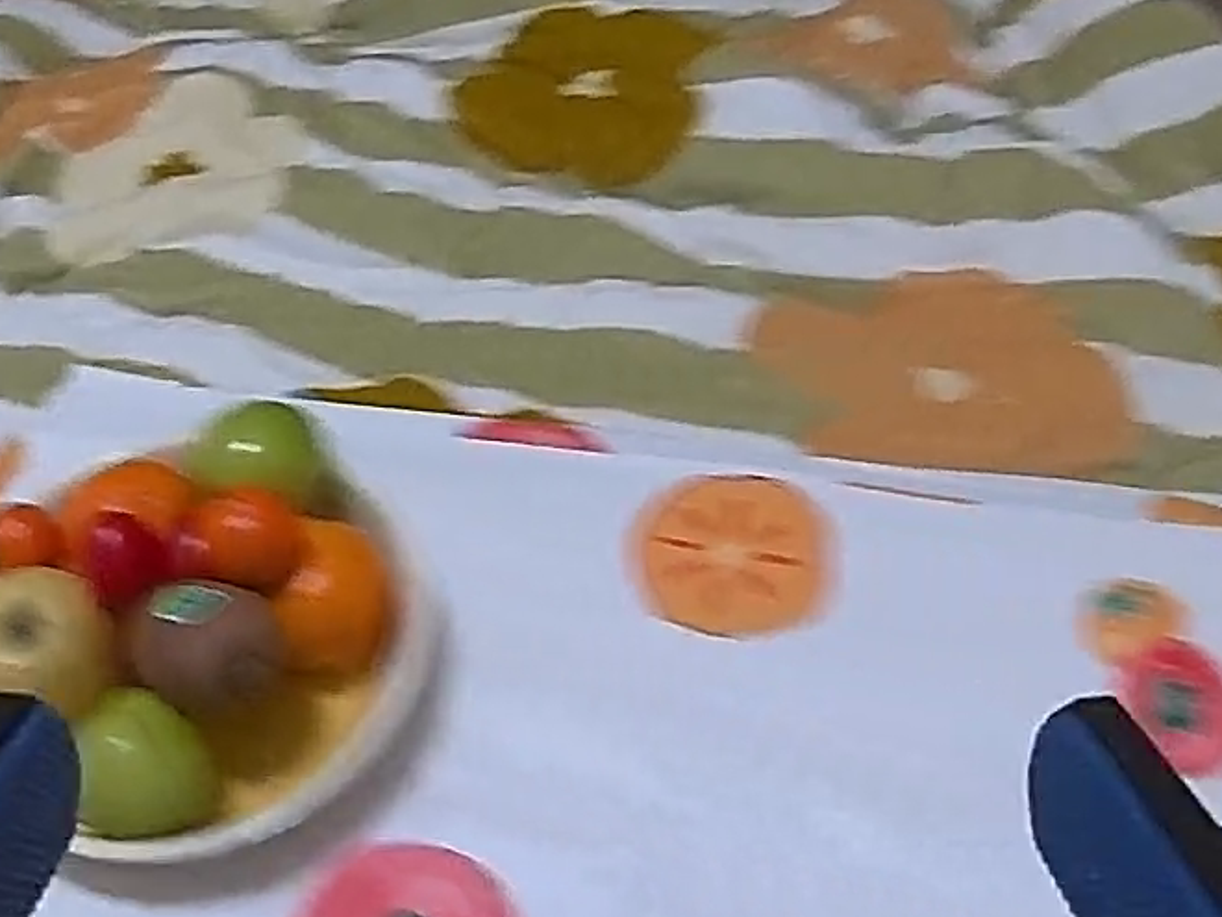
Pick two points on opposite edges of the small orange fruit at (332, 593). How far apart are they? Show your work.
Actual span ~ 5.5 cm
Opposite edges: (332, 523), (332, 673)
Apparent span = 673 - 523 = 150 px
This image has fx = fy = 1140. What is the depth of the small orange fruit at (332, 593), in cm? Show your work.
Distance = focal length * actual span / apparent span = 1140 * 5.5 / 150 = 41.8 cm
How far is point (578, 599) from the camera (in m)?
0.442
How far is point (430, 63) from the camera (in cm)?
113.0
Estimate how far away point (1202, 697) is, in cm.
37.9
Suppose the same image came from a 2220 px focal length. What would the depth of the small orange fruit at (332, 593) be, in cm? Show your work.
Distance = focal length * actual span / apparent span = 2220 * 5.5 / 150 = 81.4 cm
